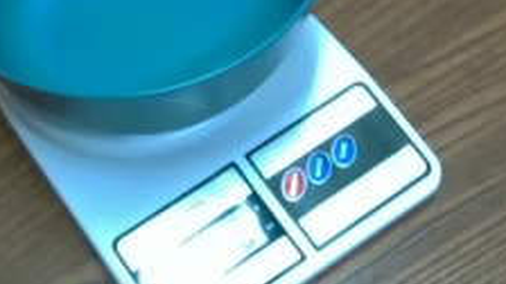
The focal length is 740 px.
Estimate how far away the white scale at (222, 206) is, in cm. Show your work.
Actual span: about 15.1 cm
Edge pixels: (84, 229), (349, 52)
Apparent span = sqrt((349 - 84)^2 + (229 - 52)^2) = 319 px
Distance from the camera = focal length * actual span / apparent span = 740 * 15.1 / 319 = 35.0 cm
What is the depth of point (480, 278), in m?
0.331
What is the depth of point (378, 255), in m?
0.338
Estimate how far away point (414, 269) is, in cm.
33.4
